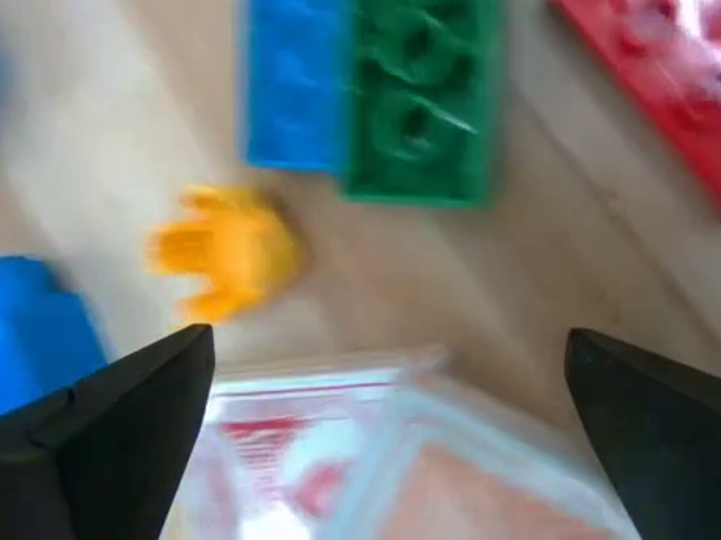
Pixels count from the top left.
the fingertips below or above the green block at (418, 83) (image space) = Below.
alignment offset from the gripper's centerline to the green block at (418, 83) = Right 0.2 inches; up 2.1 inches.
